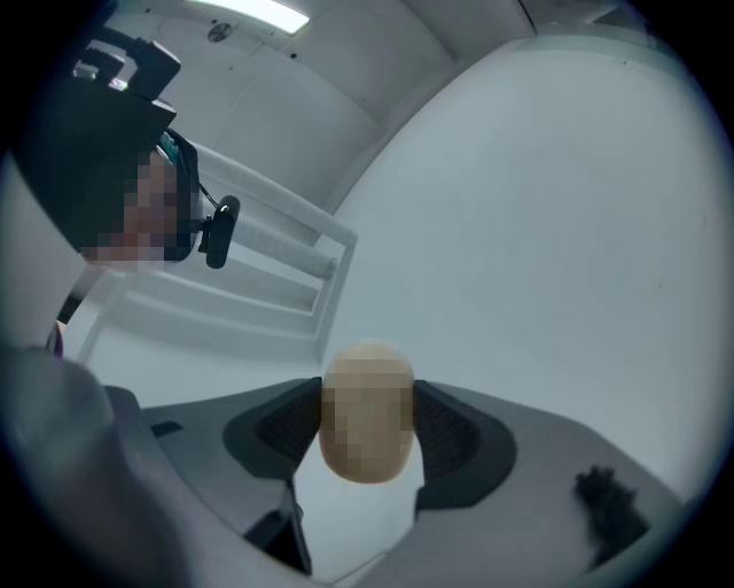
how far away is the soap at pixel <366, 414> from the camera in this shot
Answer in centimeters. 8.2 cm.
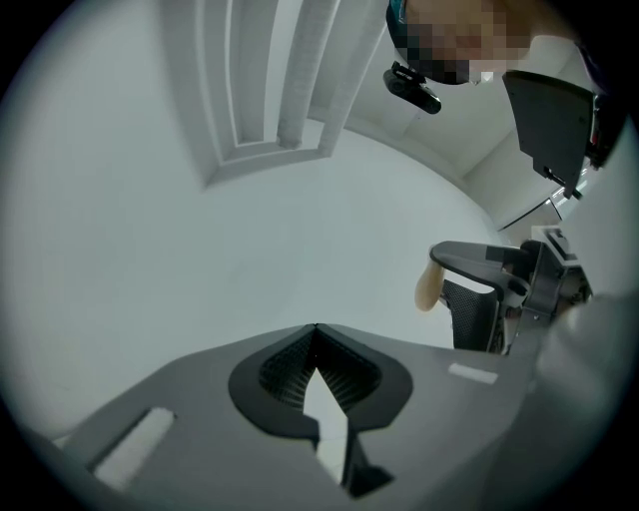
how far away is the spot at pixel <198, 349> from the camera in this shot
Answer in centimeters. 31.1 cm.
